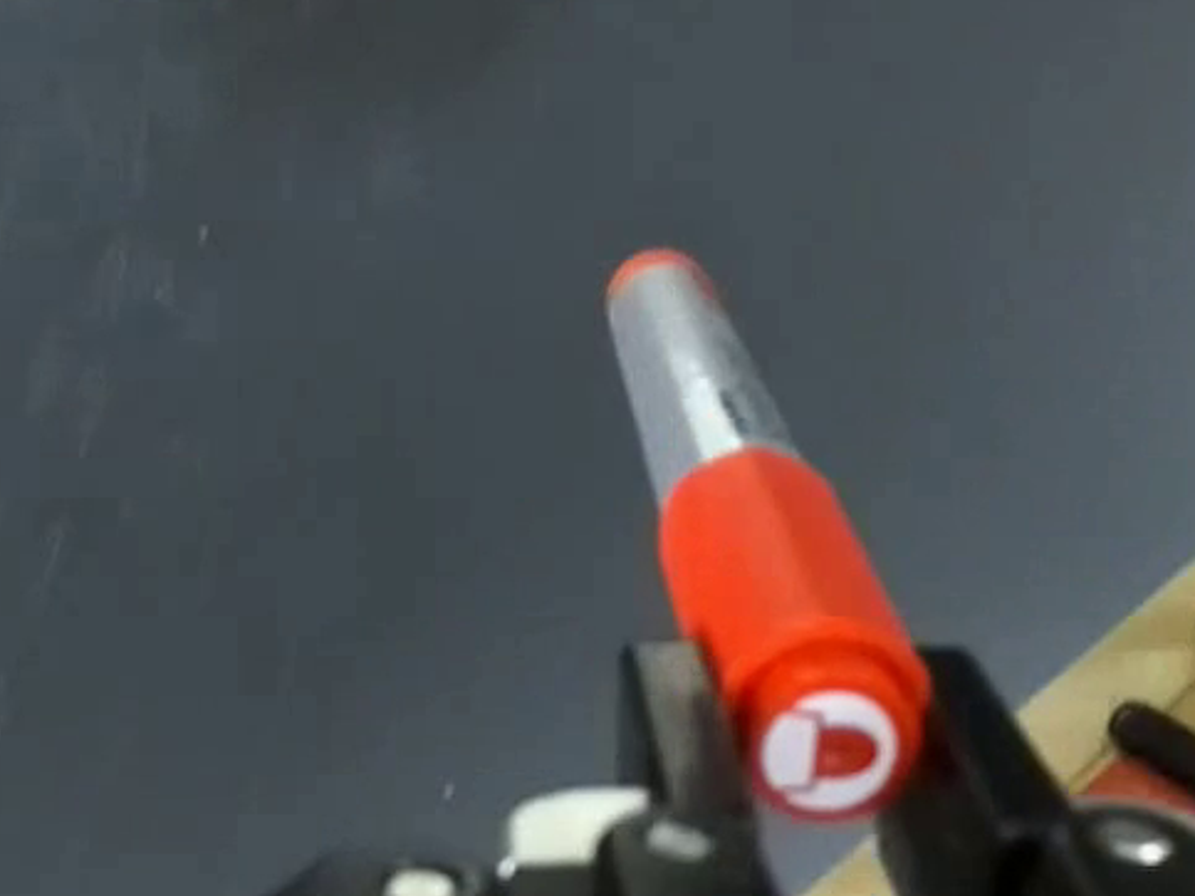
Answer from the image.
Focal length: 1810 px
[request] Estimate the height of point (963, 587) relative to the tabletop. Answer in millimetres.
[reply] Roughly 0 millimeters.
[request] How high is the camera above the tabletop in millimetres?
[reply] Roughly 429 millimeters.
